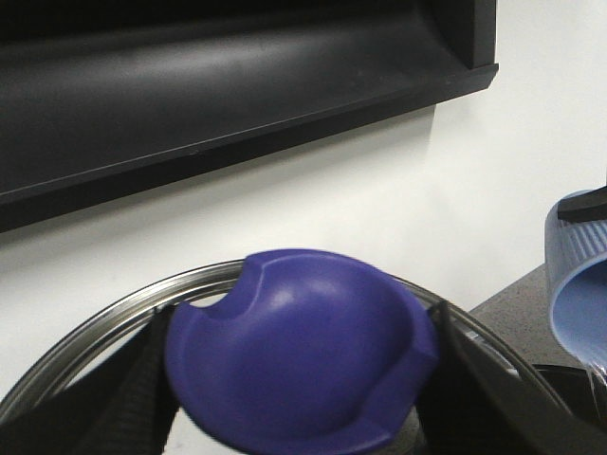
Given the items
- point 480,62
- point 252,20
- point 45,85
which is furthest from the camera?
point 480,62

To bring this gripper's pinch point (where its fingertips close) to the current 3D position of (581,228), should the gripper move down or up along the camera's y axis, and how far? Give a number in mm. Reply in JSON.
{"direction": "up", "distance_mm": 22}

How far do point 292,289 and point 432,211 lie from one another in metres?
0.443

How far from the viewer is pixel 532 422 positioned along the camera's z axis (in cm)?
7.3

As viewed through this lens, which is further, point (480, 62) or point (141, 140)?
point (480, 62)

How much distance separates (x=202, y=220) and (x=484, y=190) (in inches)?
14.54

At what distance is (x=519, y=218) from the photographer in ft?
2.116

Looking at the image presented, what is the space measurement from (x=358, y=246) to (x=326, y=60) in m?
0.199

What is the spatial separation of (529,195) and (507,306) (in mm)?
155

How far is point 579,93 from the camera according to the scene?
66.2 cm

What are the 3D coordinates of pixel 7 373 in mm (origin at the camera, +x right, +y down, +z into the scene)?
(-203, 113, 322)

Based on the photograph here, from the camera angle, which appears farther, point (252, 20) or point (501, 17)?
point (501, 17)

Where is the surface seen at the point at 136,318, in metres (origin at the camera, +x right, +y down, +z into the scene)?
(-0.061, 0.040, 0.172)

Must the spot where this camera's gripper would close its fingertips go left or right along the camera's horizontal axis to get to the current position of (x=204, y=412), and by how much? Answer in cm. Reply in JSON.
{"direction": "left", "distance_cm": 1.8}

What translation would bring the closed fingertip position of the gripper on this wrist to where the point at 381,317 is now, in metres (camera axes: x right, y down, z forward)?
(0.020, -0.006, 0.002)

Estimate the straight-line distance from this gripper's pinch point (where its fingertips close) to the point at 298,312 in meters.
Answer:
0.009

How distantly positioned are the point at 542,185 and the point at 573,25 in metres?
0.212

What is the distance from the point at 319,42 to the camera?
379mm

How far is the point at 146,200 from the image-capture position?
0.356 metres

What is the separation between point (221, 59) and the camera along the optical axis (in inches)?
13.21

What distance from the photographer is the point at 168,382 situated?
0.097 metres

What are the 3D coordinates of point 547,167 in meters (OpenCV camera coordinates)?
(0.339, -0.058, 0.656)

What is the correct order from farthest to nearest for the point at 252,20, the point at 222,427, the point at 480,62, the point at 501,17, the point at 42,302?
the point at 501,17 > the point at 480,62 > the point at 252,20 > the point at 42,302 > the point at 222,427

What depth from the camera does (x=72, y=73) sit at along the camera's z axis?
11.35 inches

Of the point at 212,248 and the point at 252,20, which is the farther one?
the point at 212,248

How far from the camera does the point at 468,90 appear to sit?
43.8cm

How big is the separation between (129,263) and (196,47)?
16.8 cm
